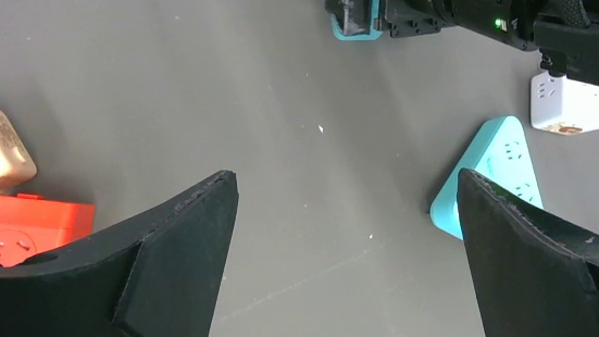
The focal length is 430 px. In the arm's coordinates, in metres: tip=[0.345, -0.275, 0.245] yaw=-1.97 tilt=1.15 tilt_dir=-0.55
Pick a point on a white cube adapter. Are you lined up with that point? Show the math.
White cube adapter: at (568, 108)
Going straight down, the gripper lands at: (261, 213)
Error right in the image ~ 0.283 m
Error up in the image ~ 0.103 m
Image right, in the arm's axes = (cos(yaw), sin(yaw)) = (cos(-1.97), sin(-1.97)) = (-0.389, -0.921)
Image up, in the arm's axes = (-sin(yaw), cos(yaw)) = (0.921, -0.389)
Move = error right * image right + error up * image up = 0.283 * (-0.389, -0.921) + 0.103 * (0.921, -0.389) = (-0.015, -0.301) m
New position = tip + move = (0.345, -0.275) + (-0.015, -0.301) = (0.330, -0.576) m
Length of the move = sqrt((-0.015)**2 + (-0.301)**2) = 0.301 m
Lined up (within 0.02 m)? 0.301 >= 0.02, so no
